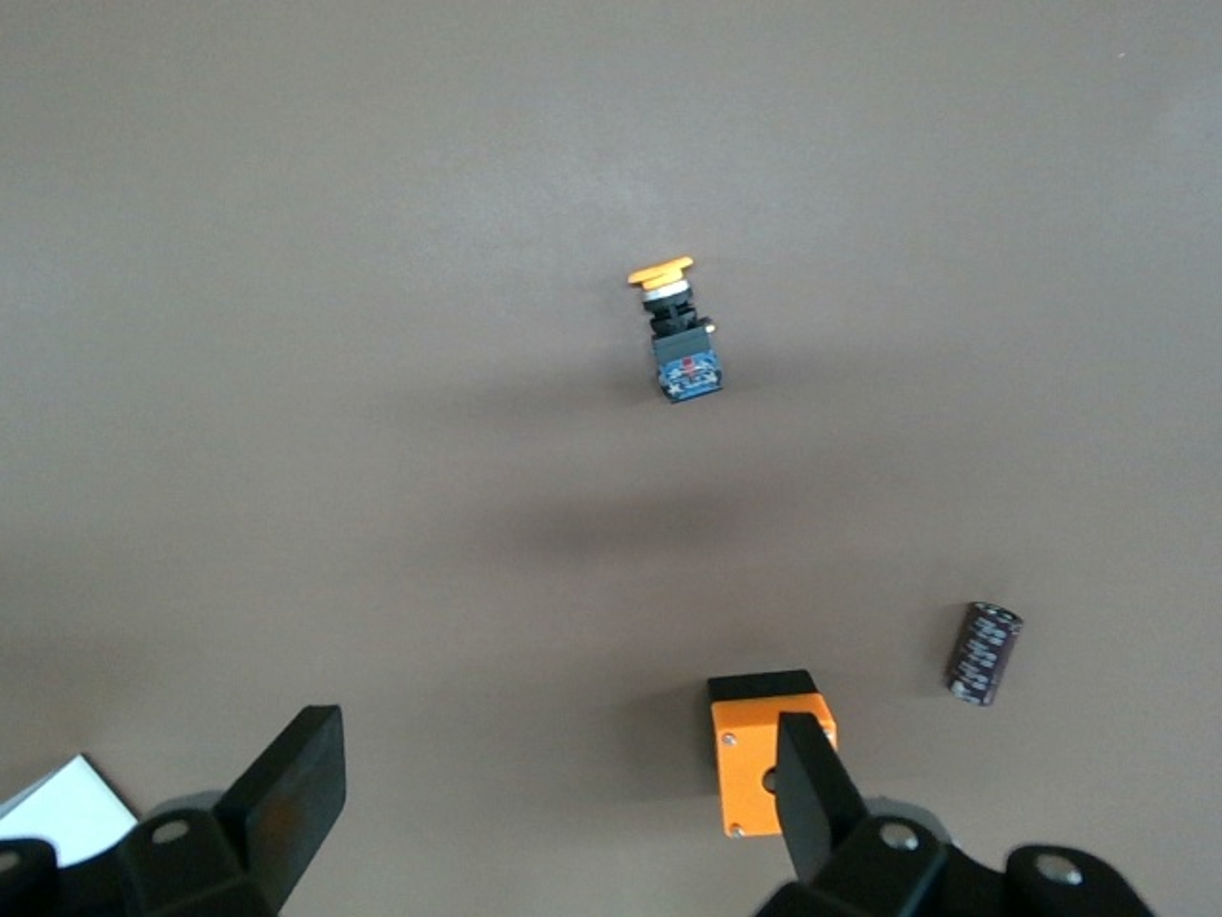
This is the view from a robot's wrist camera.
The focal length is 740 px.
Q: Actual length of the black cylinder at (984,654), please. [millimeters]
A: 67 millimeters.
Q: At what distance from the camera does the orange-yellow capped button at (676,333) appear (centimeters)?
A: 43.0 centimeters.
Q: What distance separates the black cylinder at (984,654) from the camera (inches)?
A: 18.8 inches.
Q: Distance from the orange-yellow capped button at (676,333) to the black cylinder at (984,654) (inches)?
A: 11.4 inches.
